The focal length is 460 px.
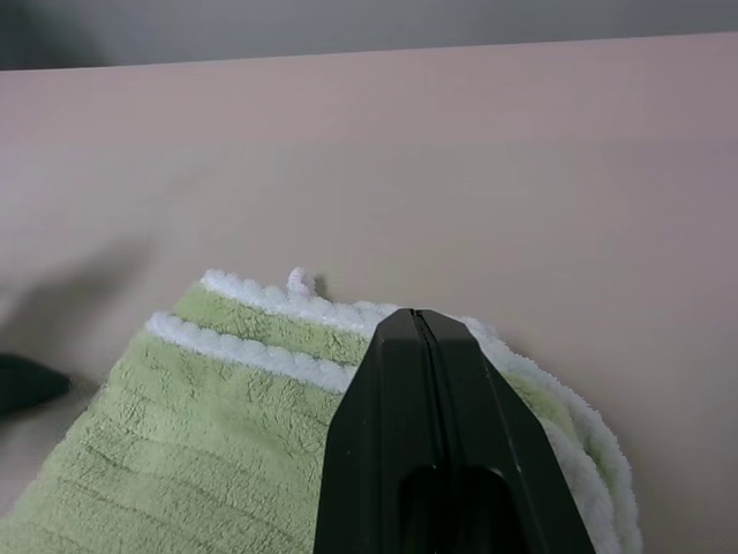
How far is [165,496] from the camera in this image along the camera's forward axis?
0.108m

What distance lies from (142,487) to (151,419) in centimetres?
2.1

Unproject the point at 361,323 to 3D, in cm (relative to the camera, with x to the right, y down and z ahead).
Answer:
(0.0, 1.3, 12.5)

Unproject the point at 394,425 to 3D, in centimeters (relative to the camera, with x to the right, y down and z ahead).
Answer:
(0.4, 2.0, 6.1)

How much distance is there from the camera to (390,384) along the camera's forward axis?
66mm

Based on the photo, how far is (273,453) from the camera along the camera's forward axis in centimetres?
10.8

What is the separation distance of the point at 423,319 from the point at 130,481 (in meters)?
0.089

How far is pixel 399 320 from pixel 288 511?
5.0 cm

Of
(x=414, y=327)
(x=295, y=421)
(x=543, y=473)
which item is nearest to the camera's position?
(x=543, y=473)

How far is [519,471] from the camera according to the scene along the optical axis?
0.190 ft

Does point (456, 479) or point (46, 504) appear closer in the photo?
point (456, 479)

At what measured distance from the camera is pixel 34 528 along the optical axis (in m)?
0.112

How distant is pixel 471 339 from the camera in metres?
0.075

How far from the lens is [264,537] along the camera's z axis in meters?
0.094

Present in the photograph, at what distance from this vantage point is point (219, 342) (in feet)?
0.472

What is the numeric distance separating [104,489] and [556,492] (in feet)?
0.366

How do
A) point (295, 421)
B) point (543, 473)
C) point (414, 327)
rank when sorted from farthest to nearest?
point (295, 421), point (414, 327), point (543, 473)

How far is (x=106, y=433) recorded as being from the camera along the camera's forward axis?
131mm

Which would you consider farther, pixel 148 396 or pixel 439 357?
pixel 148 396

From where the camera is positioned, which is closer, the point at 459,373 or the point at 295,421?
the point at 459,373

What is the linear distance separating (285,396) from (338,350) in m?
0.018

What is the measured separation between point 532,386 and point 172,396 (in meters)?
0.101

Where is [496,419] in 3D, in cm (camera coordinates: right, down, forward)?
(1.9, 2.0, 6.3)
